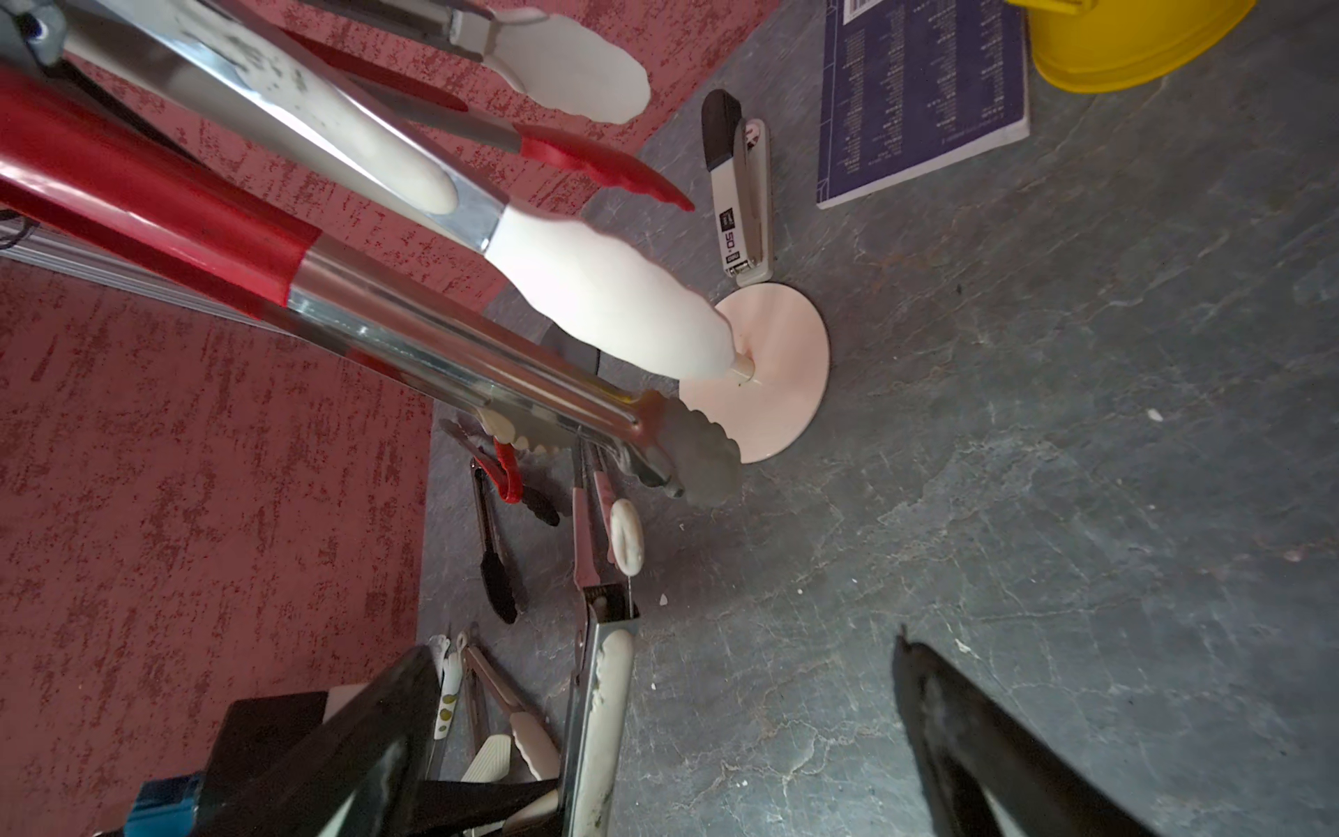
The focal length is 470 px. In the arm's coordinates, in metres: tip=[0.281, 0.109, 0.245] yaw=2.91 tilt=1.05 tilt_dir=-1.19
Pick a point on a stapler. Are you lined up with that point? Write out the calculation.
Stapler: at (740, 195)
Spot straight below the gripper: (970, 621)
Offset right in the image ~ -0.096 m
Offset up in the image ~ 0.290 m
Image right, in the arm's axes = (cos(yaw), sin(yaw)) = (cos(2.91), sin(2.91)) = (-0.973, 0.230)
Image up, in the arm's axes = (-sin(yaw), cos(yaw)) = (-0.230, -0.973)
Move = offset right * image right + offset up * image up = -0.096 * (-0.973, 0.230) + 0.290 * (-0.230, -0.973) = (0.027, -0.304) m
Target = tip + move = (0.281, 0.109) + (0.027, -0.304) = (0.308, -0.195) m
Distance to move = sqrt(0.027**2 + (-0.304)**2) = 0.305 m
Lined up (within 0.02 m)? 0.305 >= 0.02, so no
